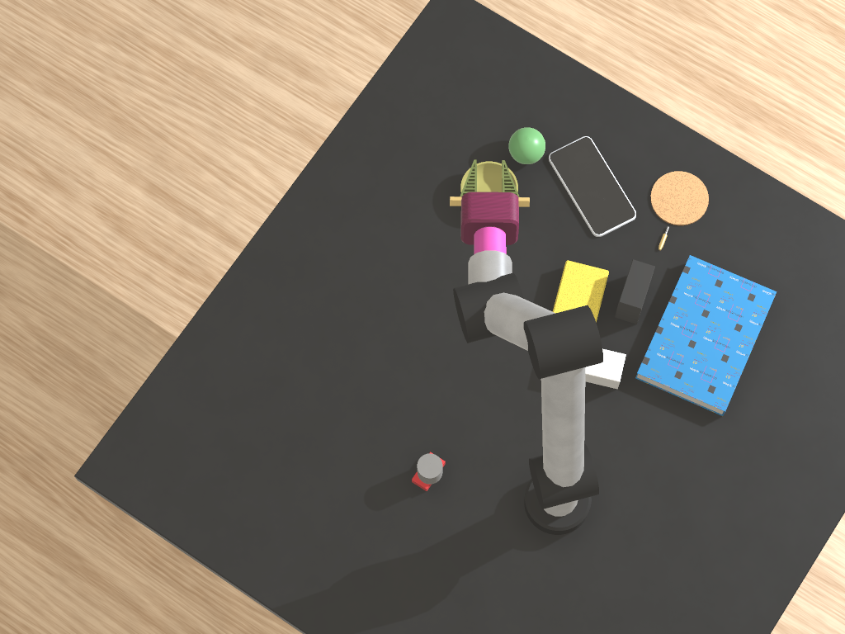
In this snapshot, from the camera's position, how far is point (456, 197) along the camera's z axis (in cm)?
252.5

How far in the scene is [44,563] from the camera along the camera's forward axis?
3502mm

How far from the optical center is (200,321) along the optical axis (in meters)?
2.877

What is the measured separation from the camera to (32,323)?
3652 millimetres

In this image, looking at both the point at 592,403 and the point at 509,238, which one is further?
the point at 592,403

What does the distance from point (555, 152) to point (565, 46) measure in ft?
3.045

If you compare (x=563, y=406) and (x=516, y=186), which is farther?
(x=516, y=186)

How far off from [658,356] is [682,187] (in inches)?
11.18

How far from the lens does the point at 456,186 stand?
9.660 ft

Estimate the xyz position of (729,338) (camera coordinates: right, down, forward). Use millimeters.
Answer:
(456, 31, 2835)

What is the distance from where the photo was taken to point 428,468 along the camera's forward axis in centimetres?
274.9

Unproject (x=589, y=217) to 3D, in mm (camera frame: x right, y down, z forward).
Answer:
(255, -152, 2918)

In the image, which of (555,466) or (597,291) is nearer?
(555,466)

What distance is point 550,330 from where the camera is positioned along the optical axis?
228.6 centimetres

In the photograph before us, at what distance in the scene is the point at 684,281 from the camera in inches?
112.75

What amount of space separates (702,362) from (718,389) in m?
0.046

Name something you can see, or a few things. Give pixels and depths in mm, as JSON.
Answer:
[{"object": "ball", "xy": [526, 145], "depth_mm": 2906}, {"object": "box", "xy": [634, 291], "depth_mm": 2812}]

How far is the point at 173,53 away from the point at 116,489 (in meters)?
1.301
